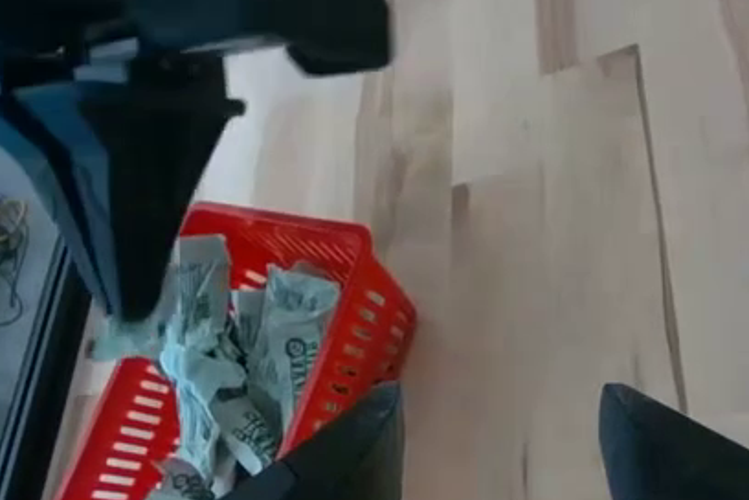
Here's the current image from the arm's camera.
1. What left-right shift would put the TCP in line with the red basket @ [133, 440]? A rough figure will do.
Probably 0.15 metres to the left.
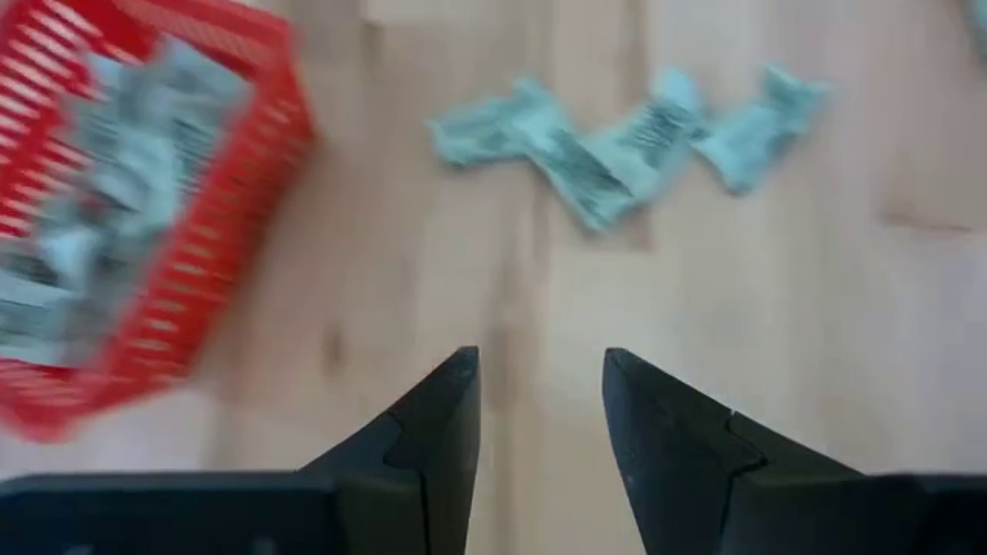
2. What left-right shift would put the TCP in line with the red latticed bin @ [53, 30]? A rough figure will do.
Probably 0.18 metres to the left.
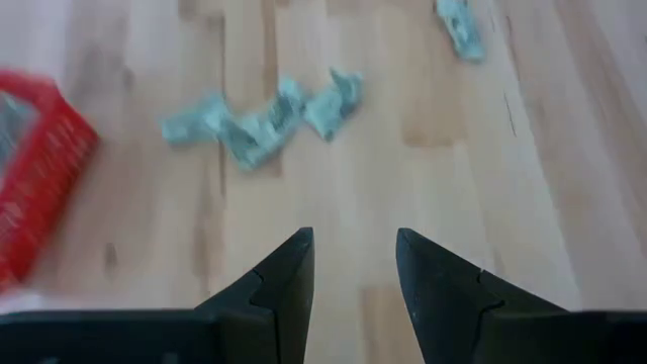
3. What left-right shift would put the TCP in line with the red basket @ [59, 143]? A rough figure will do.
Probably 0.19 metres to the left.
